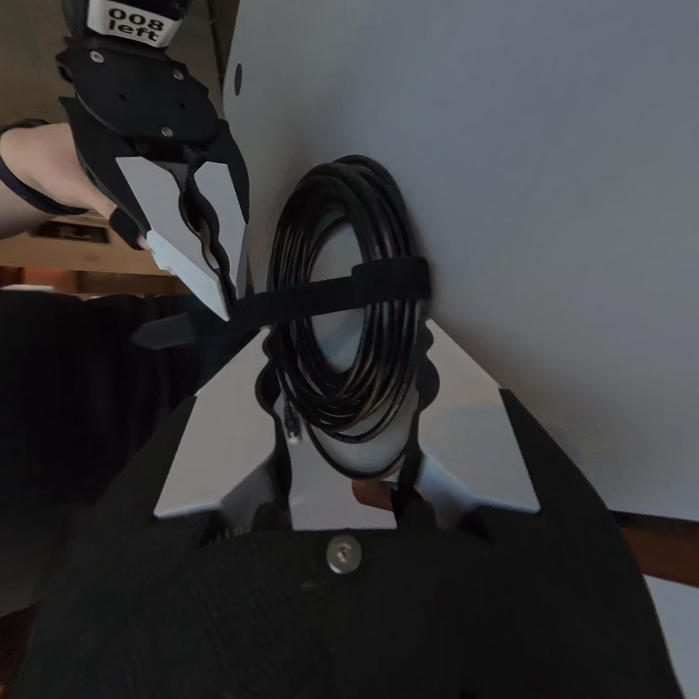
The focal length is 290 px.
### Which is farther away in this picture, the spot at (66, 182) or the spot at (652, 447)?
the spot at (66, 182)

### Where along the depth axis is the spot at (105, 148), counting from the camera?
approximately 15.6 cm

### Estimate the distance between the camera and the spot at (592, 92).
approximately 10.2 cm

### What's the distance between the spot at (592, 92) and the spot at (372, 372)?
approximately 14.3 cm

